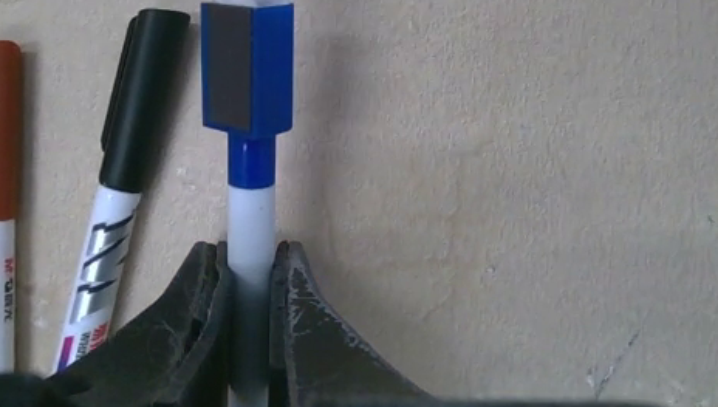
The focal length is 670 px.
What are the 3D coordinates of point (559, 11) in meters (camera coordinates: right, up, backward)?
(0.042, 0.041, -0.143)

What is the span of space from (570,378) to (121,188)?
10.7cm

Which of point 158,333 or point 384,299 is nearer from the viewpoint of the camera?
point 158,333

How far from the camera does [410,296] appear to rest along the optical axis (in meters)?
0.153

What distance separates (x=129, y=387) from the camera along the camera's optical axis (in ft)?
0.237

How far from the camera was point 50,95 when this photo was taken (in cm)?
15.2

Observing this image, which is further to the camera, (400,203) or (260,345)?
(400,203)

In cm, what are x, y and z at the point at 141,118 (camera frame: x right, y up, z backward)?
(-4.8, 1.9, -14.3)

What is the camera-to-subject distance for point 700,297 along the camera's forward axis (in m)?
0.150

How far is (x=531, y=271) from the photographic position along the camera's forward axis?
0.151m

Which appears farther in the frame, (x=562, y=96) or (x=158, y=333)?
(x=562, y=96)

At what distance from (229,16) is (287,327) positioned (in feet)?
0.169

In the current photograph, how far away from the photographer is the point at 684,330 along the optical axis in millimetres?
151

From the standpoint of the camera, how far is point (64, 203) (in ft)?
0.509

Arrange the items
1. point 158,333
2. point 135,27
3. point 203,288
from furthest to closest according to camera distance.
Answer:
point 135,27
point 203,288
point 158,333

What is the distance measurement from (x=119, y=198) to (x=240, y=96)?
5.1 centimetres

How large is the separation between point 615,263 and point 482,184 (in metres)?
0.032

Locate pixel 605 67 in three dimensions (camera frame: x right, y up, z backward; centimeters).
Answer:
(5.2, 2.9, -14.4)

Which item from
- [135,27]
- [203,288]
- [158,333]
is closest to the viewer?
[158,333]

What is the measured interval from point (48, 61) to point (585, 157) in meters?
0.125

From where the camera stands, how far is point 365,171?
0.150m

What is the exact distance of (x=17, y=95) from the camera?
0.485 ft

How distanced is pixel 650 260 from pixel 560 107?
0.037 metres
